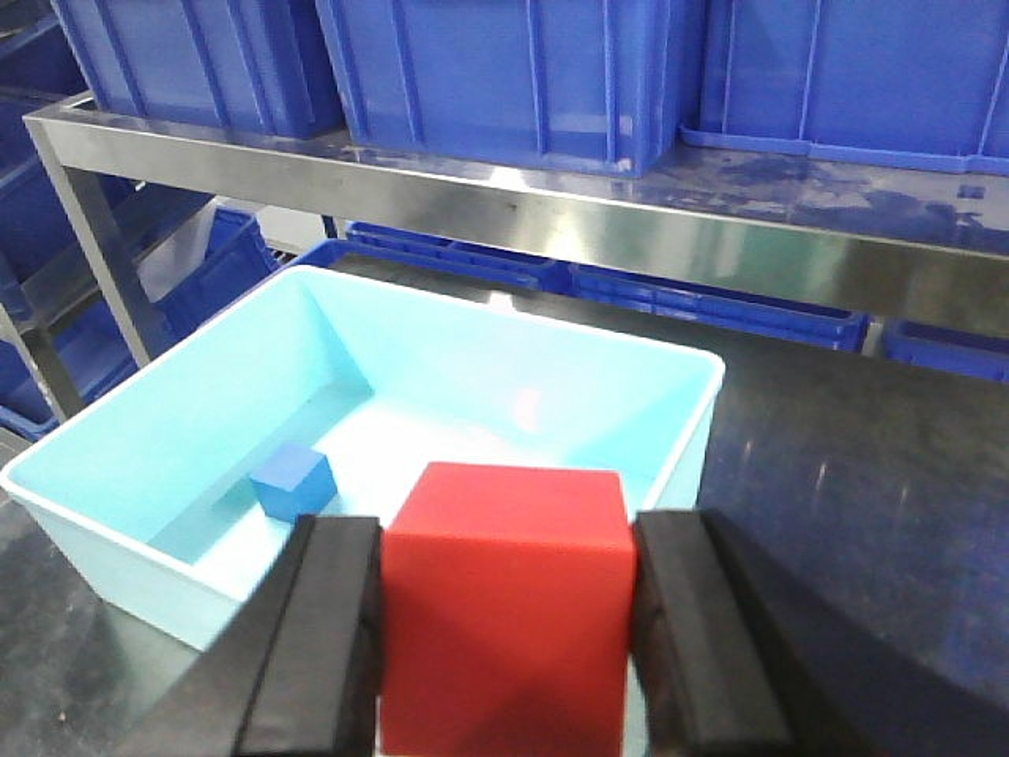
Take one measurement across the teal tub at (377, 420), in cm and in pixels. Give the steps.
Real size ≈ 33.4 cm
Edge pixels: (37, 519), (653, 341)
Size in the image = sqrt((653 - 37)^2 + (519 - 341)^2) = 641 px
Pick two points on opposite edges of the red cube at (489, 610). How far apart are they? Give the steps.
Real size ≈ 3.2 cm
Edge pixels: (386, 609), (629, 612)
Size in the image = sqrt((629 - 386)^2 + (612 - 609)^2) = 243 px
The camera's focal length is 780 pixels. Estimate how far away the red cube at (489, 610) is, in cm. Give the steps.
Depth = focal length * real size / size in the image = 780 * 3.2 / 243 = 10.3 cm
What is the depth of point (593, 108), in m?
0.639
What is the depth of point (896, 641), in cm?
39.0
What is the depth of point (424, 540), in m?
0.102
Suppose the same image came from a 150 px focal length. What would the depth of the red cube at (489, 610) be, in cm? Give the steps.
Depth = focal length * real size / size in the image = 150 * 3.2 / 243 = 2.0 cm
